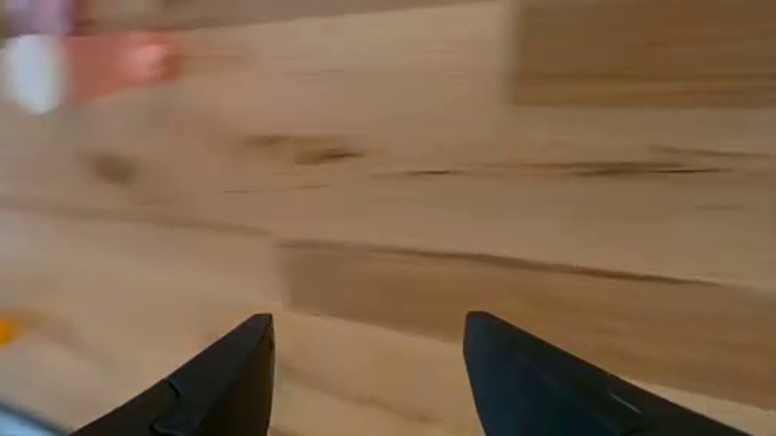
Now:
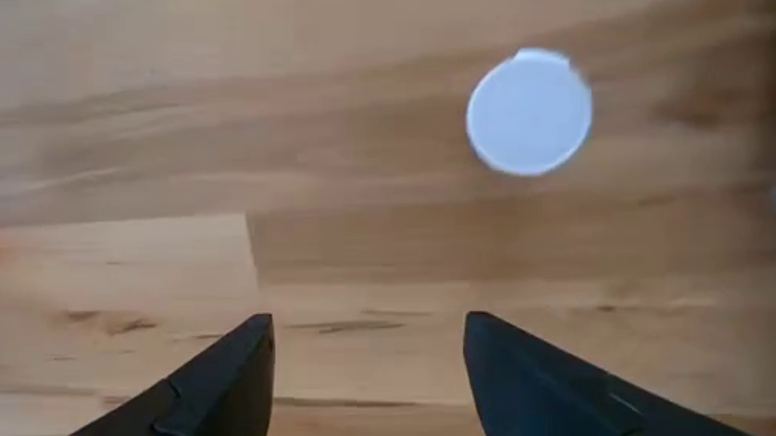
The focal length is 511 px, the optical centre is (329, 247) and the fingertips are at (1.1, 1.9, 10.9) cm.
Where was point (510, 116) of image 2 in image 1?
out of view
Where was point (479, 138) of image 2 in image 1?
out of view
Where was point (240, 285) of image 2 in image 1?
[479, 105]
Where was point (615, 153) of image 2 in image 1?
out of view
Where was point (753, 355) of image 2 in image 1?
out of view
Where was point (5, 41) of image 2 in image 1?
out of view
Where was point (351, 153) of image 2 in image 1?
out of view
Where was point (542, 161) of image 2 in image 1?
out of view
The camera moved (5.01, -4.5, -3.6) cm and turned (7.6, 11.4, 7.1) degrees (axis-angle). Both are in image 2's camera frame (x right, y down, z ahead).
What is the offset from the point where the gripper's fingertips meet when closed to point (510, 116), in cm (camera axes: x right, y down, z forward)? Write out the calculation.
Same point in image 1: out of view, so can't triangulate
Depth by eye: about 10.8 cm
Right of the camera = (x - centre x) * depth / focal length = (510 - 329) * 10.8 / 511 = 3.8 cm
Down from the camera = (y - centre y) * depth / focal length = (116 - 247) * 10.8 / 511 = -2.8 cm
Offset = (right, down, depth) - fingertips = (3.8, -2.8, 10.8) - (1.1, 1.9, 10.9) = (2.7, -4.7, -0.1) cm
Between the fingers? no
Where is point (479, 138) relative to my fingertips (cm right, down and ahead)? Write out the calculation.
Same point in image 1: out of view, so can't triangulate
Depth by eye: about 11.1 cm
Right of the camera = (x - centre x) * depth / focal length = (479 - 329) * 11.1 / 511 = 3.3 cm
Down from the camera = (y - centre y) * depth / focal length = (138 - 247) * 11.1 / 511 = -2.4 cm
Offset = (right, down, depth) - fingertips = (3.3, -2.4, 11.1) - (1.1, 1.9, 10.9) = (2.2, -4.3, 0.2) cm
Between the fingers? no
